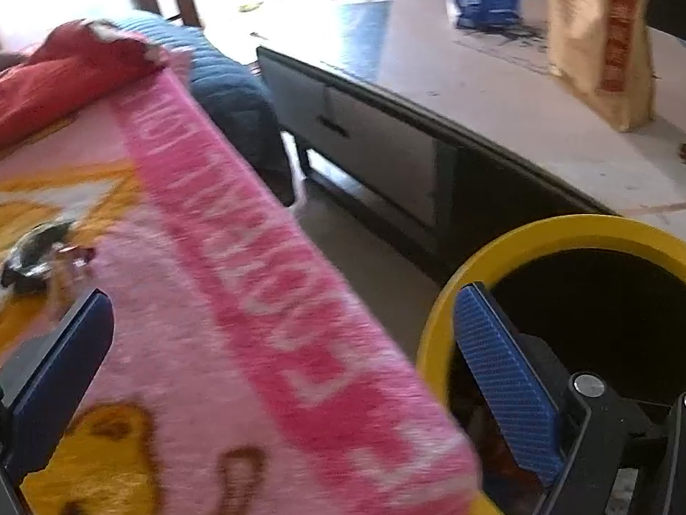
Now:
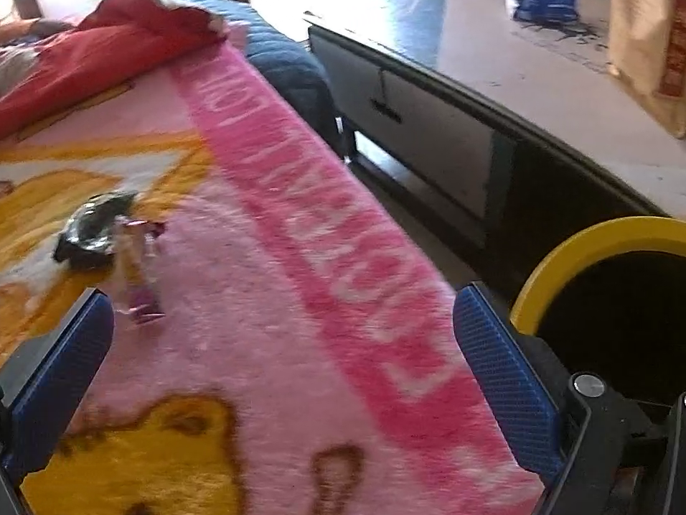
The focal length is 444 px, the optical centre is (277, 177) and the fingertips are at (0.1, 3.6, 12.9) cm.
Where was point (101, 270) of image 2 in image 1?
[41, 293]
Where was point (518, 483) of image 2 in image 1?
[417, 484]
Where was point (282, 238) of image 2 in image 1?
[199, 257]
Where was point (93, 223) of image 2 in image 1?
[33, 251]
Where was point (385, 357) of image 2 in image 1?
[287, 365]
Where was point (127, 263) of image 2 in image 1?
[59, 287]
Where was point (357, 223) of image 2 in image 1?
[268, 241]
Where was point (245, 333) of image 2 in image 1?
[163, 346]
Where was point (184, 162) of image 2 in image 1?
[117, 190]
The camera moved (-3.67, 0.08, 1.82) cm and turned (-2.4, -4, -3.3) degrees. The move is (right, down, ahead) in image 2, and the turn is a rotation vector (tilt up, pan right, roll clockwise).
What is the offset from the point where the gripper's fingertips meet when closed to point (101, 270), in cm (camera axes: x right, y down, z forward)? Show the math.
Same point in image 1: (41, 293)
Lens distortion: too large to triangulate
Estimated depth ≈ 27.7 cm
Right of the camera ≈ -11.9 cm
Down from the camera ≈ 6.3 cm
From the fingertips = (right, down, depth) − fingertips = (-11.9, 6.3, 27.7) − (0.1, 3.6, 12.9) = (-12.0, 2.7, 14.8) cm
Between the fingers? no
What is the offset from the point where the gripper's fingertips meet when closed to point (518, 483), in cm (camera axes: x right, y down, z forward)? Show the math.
Same point in image 1: (417, 484)
Lens distortion: too large to triangulate
Estimated depth ≈ 12.9 cm
Right of the camera ≈ 9.9 cm
Down from the camera ≈ 12.6 cm
From the fingertips = (right, down, depth) − fingertips = (9.9, 12.6, 12.9) − (0.1, 3.6, 12.9) = (9.8, 9.0, 0.0) cm
Between the fingers? no
